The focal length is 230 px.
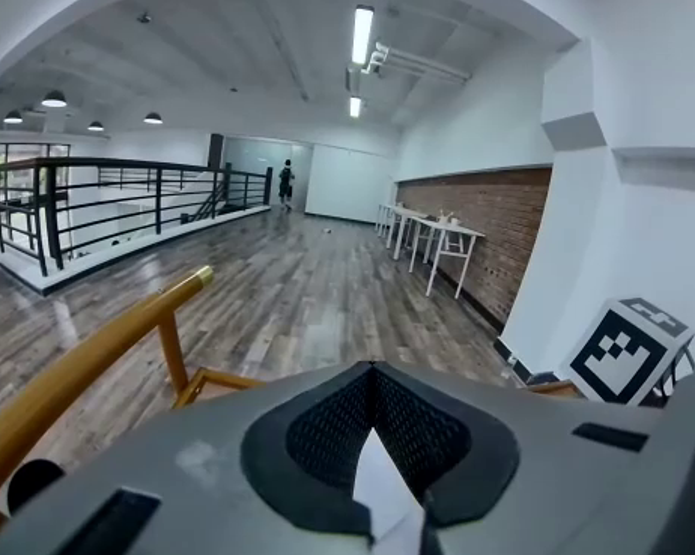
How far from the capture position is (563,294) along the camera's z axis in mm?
980

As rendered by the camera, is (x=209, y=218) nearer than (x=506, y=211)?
No

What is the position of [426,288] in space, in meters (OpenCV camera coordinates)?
(0.899, 0.131, 2.525)

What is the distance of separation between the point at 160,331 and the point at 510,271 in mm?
2160

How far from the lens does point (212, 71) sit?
3.644 metres

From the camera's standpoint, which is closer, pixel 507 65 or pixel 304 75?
pixel 507 65

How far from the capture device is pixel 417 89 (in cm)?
316.8

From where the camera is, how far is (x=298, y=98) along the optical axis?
4.566m

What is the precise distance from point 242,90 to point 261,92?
46.2cm

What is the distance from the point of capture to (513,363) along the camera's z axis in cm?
117.9

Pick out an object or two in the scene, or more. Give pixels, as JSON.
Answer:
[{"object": "golden handle bar", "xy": [62, 385]}]

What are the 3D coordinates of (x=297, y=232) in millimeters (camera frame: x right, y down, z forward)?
(-958, -840, 4228)

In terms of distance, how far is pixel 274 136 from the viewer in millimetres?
4865

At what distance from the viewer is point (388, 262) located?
3.247 meters

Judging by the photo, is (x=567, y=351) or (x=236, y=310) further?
(x=236, y=310)

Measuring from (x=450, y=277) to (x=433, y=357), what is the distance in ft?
5.321

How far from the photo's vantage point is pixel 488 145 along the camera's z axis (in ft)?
5.991

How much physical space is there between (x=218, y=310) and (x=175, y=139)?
567.4 cm
